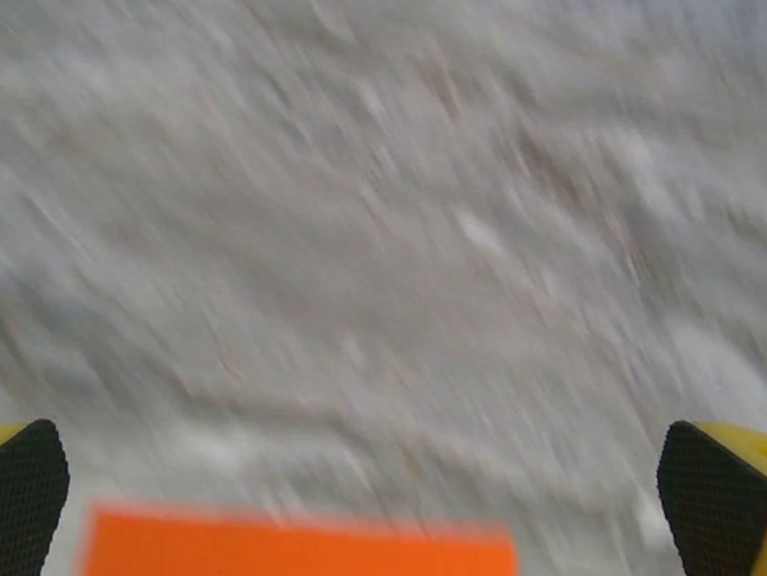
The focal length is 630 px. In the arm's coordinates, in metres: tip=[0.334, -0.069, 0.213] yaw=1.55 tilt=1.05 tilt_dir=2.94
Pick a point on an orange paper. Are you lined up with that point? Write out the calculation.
Orange paper: pixel (148, 556)
Where the gripper would land, going straight down: (216, 561)
Offset right in the image ≈ -0.027 m
Offset up in the image ≈ 0.001 m
Image right, in the arm's axes = (cos(yaw), sin(yaw)) = (cos(1.55), sin(1.55)) = (0.021, 1.000)
Image up, in the arm's axes = (-sin(yaw), cos(yaw)) = (-1.000, 0.021)
Move = offset right * image right + offset up * image up = -0.027 * (0.021, 1.000) + 0.001 * (-1.000, 0.021) = (-0.002, -0.027) m
Target = tip + move = (0.334, -0.069) + (-0.002, -0.027) = (0.332, -0.096) m
Length of the move = sqrt((-0.002)^2 + (-0.027)^2) = 0.027 m
Lined up (within 0.02 m)? 0.027 >= 0.02, so no
